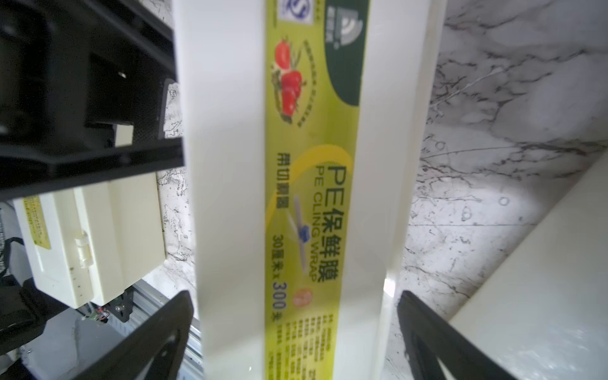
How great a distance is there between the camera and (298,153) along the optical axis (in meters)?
0.069

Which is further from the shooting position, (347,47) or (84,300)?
(84,300)

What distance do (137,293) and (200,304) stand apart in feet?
1.132

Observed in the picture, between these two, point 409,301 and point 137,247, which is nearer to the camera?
point 409,301

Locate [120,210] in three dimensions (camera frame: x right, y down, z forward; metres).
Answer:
(-0.185, 0.024, 0.222)

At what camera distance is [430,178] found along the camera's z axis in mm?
156

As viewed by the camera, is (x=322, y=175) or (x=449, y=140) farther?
(x=449, y=140)

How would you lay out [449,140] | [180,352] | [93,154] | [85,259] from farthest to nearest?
[85,259]
[449,140]
[180,352]
[93,154]

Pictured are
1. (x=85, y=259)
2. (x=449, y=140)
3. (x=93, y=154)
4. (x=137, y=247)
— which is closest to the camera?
(x=93, y=154)

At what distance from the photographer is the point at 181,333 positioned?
8.4cm

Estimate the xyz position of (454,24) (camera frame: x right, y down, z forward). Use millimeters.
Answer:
(100, -95, 134)

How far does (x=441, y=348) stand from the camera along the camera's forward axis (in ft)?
0.219

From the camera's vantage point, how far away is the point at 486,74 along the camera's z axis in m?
0.134

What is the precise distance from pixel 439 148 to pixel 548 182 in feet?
0.210

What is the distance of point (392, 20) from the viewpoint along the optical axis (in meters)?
0.065

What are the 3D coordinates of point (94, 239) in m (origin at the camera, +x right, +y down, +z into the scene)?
(-0.193, 0.047, 0.202)

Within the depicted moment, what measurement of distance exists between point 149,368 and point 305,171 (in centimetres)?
8.6

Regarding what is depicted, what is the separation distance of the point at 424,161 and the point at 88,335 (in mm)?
631

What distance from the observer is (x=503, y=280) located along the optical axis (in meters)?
0.149

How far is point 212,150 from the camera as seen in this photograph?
0.204 feet

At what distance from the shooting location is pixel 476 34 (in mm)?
132

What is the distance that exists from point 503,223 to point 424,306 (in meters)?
0.118

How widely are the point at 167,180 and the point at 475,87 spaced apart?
29.7 centimetres
